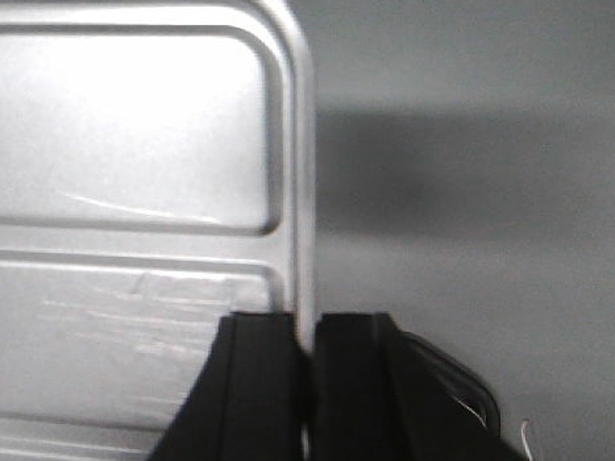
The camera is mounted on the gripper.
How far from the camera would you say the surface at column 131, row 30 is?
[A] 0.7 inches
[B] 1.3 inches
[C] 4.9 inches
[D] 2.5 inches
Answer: C
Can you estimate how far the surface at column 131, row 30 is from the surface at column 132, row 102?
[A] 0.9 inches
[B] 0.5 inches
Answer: B
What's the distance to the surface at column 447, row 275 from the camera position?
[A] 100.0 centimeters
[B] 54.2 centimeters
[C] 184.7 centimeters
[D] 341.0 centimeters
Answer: A
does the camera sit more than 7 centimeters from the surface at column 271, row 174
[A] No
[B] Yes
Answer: B
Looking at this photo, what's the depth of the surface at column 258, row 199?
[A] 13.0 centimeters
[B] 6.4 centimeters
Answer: A
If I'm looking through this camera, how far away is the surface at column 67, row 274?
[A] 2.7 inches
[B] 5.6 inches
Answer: B
